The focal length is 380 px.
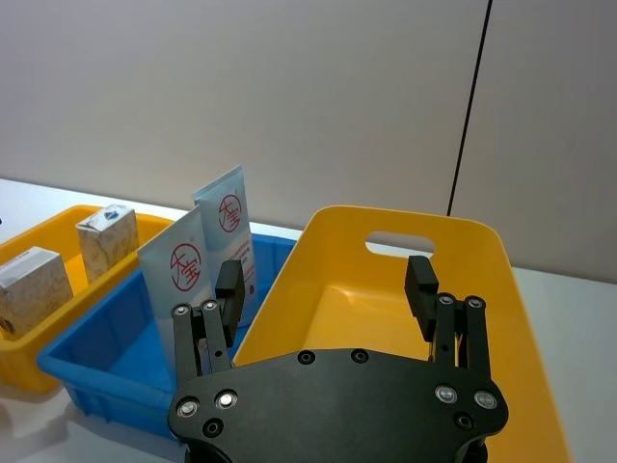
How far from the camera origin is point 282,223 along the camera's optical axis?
66.5cm

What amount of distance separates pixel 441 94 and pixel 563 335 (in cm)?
32.8

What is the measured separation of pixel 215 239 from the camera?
37.1cm

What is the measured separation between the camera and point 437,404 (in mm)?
107

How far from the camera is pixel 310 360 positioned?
0.402ft

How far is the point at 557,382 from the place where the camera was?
0.391m

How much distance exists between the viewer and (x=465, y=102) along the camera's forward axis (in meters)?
0.475

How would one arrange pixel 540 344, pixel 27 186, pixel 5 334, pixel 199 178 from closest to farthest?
1. pixel 5 334
2. pixel 540 344
3. pixel 199 178
4. pixel 27 186

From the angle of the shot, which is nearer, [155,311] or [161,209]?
[155,311]

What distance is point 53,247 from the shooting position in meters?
0.534

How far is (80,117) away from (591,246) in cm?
85.5

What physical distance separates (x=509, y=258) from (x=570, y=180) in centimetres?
13.8

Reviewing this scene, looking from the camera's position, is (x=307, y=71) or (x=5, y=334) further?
(x=307, y=71)

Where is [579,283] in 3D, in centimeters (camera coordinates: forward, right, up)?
(52.5, 37.7, -7.4)

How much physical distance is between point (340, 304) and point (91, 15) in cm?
57.2

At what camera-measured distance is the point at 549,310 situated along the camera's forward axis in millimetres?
478

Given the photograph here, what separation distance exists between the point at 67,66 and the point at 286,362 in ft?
2.390

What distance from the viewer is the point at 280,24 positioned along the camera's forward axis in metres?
0.498

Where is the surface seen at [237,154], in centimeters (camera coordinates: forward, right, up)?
(62.2, -11.9, 12.4)

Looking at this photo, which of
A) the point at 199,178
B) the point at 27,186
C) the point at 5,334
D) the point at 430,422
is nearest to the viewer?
the point at 430,422

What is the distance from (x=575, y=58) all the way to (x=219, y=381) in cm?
50.3

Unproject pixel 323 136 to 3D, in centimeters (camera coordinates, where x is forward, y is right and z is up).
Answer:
(55.9, 1.9, 13.8)

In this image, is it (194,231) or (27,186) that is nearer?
(194,231)
